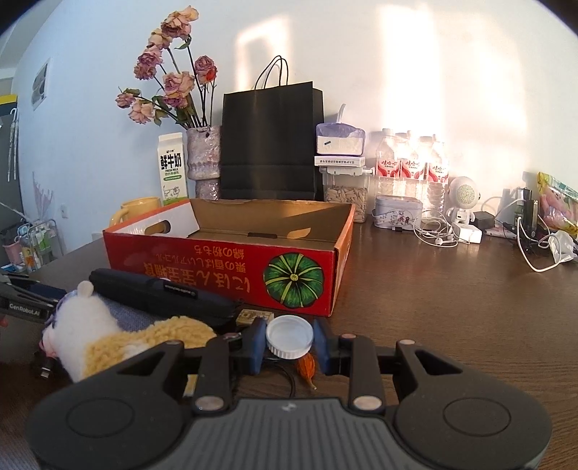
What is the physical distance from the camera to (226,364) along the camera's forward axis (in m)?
0.075

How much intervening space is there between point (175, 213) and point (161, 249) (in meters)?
0.209

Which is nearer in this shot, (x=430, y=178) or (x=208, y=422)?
(x=208, y=422)

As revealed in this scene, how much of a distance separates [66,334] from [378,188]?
0.649 m

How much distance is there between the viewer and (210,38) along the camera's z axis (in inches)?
24.55

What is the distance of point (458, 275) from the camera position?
0.343 m

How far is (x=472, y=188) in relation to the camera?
516 millimetres

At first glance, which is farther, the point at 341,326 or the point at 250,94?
the point at 250,94

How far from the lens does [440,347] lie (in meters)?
0.209

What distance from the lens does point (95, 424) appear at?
0.127 feet

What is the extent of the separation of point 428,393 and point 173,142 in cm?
76.7

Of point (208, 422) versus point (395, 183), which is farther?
point (395, 183)

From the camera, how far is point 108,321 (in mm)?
150

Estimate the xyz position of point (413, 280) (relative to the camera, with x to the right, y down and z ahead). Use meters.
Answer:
(0.165, 0.026, 0.333)

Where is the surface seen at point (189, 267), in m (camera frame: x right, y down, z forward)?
(-0.112, 0.008, 0.286)

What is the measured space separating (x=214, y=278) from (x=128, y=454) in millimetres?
254

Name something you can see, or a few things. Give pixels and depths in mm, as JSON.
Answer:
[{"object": "white bottle cap", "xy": [289, 336], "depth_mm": 124}, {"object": "box", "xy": [224, 268], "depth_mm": 271}]

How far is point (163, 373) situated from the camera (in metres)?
0.066
